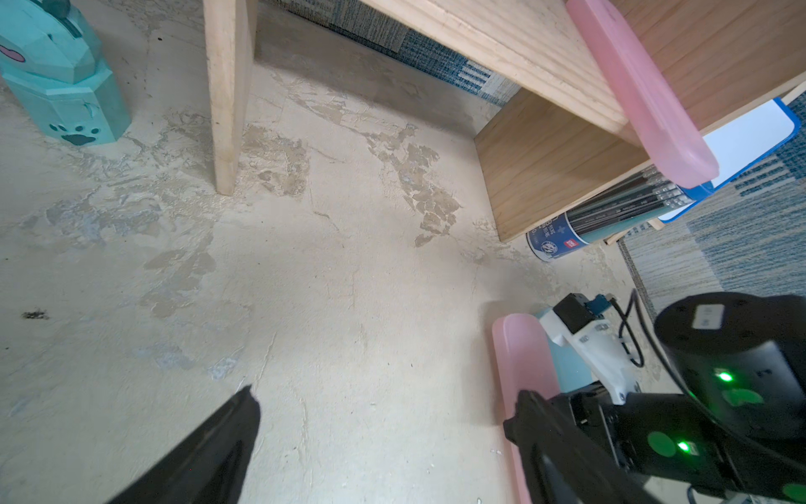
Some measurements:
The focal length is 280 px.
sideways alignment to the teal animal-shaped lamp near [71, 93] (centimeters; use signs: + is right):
-22.9
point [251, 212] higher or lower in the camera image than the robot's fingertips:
higher
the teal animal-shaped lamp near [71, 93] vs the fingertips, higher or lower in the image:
higher
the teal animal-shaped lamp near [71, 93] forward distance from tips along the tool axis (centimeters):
16.4
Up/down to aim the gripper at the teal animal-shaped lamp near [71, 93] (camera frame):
up
